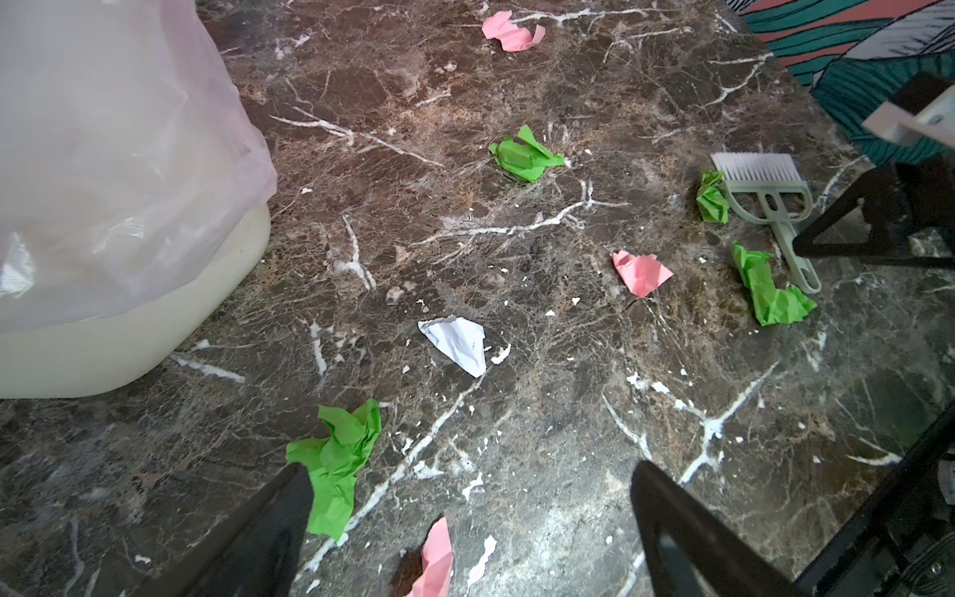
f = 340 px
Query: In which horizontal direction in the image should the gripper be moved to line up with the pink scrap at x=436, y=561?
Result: left
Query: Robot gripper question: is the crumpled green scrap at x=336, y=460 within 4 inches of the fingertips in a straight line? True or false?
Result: false
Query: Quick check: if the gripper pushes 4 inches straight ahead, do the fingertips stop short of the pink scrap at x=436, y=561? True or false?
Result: false
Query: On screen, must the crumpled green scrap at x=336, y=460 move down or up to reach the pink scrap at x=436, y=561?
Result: down
